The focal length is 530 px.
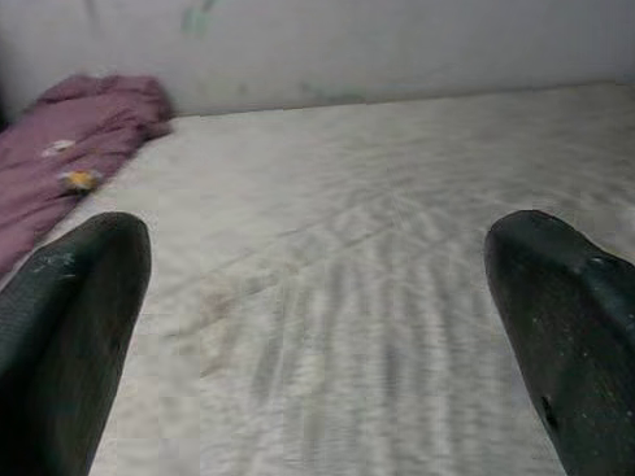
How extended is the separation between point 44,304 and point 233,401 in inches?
21.81

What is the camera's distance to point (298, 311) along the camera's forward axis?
0.705 m

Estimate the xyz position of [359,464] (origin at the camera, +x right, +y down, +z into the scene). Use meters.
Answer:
(0.038, 0.212, 0.510)

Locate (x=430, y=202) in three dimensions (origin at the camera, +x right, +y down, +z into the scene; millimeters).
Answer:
(192, -61, 916)

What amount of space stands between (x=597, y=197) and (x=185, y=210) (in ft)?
2.336

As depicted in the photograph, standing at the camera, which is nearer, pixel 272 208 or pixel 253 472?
pixel 253 472

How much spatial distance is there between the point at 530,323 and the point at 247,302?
26.03 inches

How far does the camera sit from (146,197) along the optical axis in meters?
1.059

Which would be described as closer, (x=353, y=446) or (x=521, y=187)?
(x=353, y=446)

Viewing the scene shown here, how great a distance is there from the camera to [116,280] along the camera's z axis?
3.36 inches

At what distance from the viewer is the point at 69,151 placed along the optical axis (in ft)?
4.084

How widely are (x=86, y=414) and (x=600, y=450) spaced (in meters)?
0.069

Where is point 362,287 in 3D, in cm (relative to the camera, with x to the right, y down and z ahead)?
(6.1, 6.7, 73.8)

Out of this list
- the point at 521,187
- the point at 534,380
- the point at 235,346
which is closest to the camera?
the point at 534,380

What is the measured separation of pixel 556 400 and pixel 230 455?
0.501 m

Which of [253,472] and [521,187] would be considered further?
[521,187]

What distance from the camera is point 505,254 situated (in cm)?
9.5

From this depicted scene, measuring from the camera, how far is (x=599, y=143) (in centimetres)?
104.3

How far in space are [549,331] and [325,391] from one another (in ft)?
1.739

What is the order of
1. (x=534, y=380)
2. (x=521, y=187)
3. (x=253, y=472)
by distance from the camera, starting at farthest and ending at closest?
1. (x=521, y=187)
2. (x=253, y=472)
3. (x=534, y=380)

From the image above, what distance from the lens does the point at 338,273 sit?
2.525 ft

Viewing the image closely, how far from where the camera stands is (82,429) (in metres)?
0.074

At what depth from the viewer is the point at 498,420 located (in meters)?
0.538
